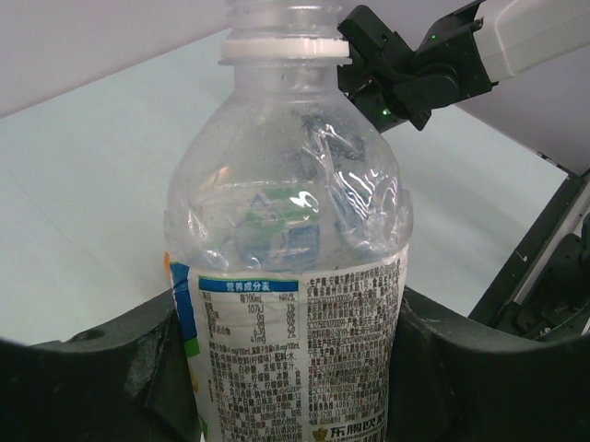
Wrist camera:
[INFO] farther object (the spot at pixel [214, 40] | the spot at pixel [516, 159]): the spot at pixel [214, 40]
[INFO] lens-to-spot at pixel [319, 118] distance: 0.088 m
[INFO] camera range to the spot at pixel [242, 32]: 0.085 m
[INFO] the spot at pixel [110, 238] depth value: 0.467 m
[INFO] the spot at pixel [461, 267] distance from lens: 0.496 m
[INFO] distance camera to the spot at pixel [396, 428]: 0.103 m
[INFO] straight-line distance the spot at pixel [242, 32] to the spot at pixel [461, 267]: 0.487 m
